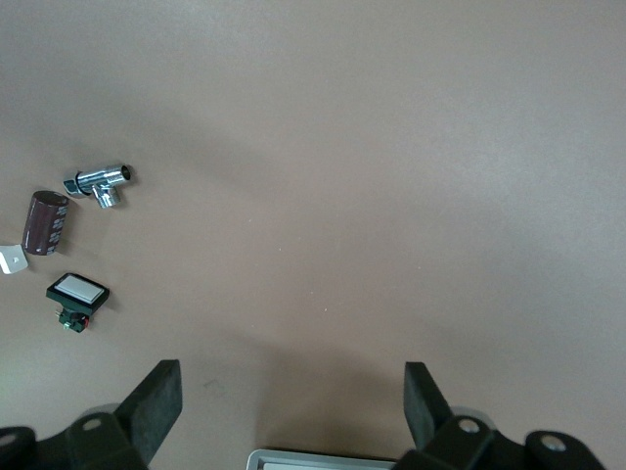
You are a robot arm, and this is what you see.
three-part gripper move to the dark cylinder seen at <49, 205>: 24.9 cm left, 7.7 cm up and 20.8 cm forward
